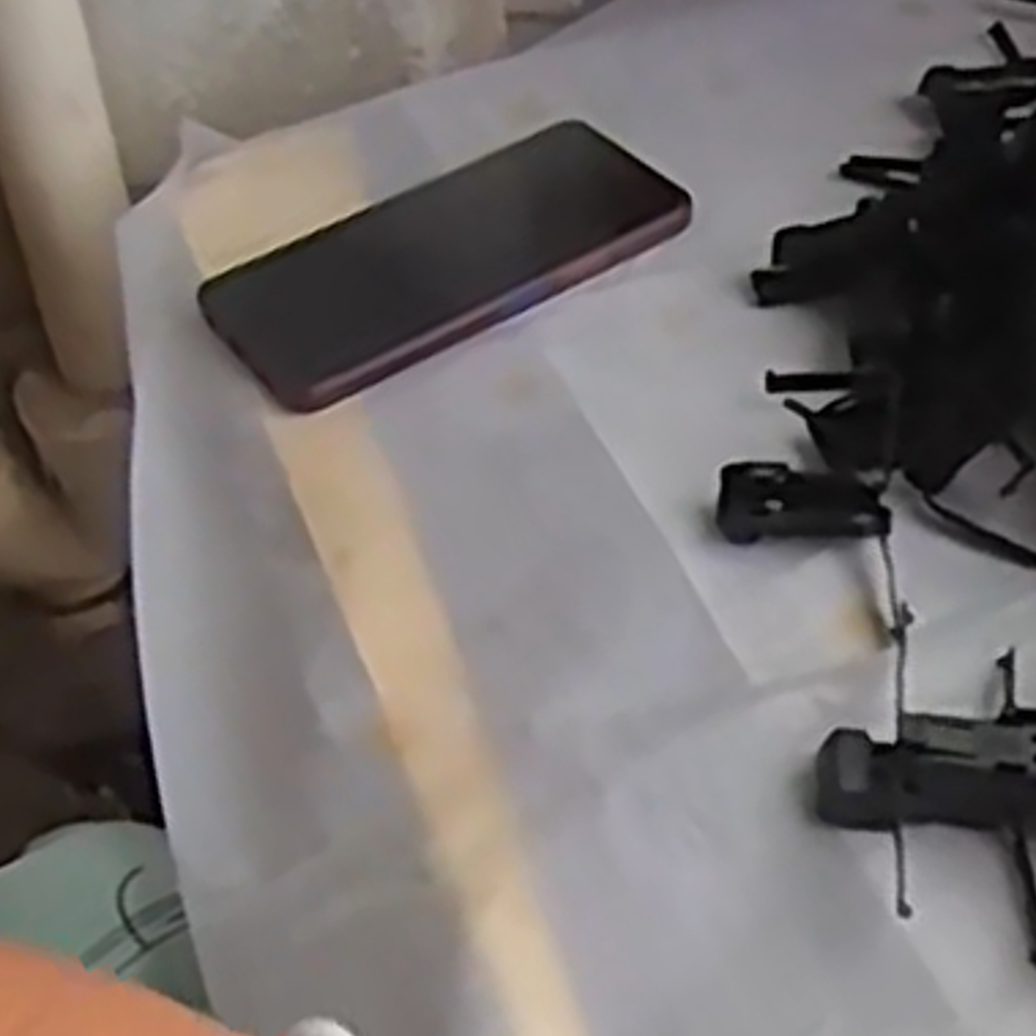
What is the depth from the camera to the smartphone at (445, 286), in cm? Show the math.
Edge pixels: (235, 358), (657, 171)
True span parallel to the image plane ≈ 16.4 cm
Span in the image = √((657 − 235)² + (358 − 171)²) = 462 px
Focal length ≈ 1680 px
Depth = focal length × true span / span in the image = 1680 × 16.4 / 462 = 59.6 cm
